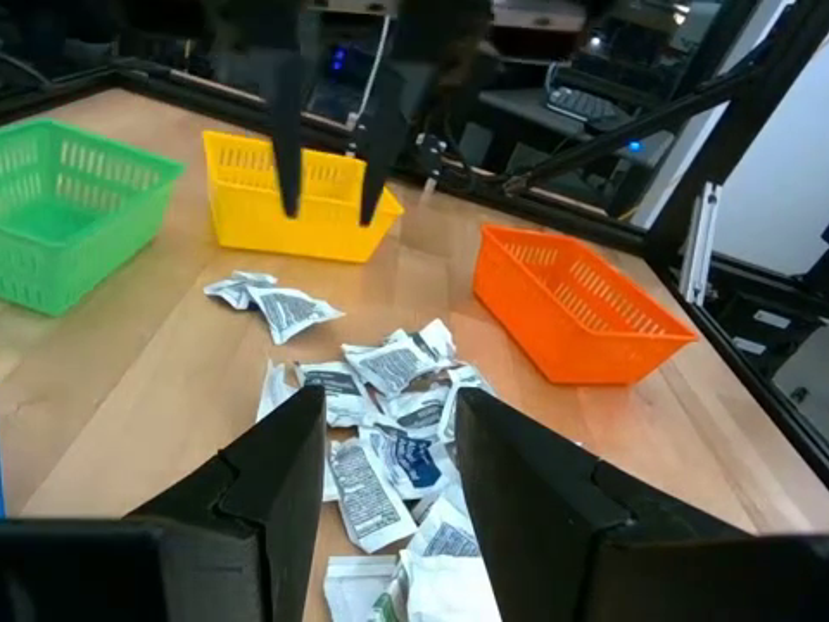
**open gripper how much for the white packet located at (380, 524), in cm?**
For the white packet located at (380, 524), the width is 2.5 cm.

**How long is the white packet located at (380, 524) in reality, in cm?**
Tip to tip, the white packet located at (380, 524) measures about 5.4 cm.

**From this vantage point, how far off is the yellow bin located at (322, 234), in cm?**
Looking through the camera, the yellow bin located at (322, 234) is about 43.7 cm away.

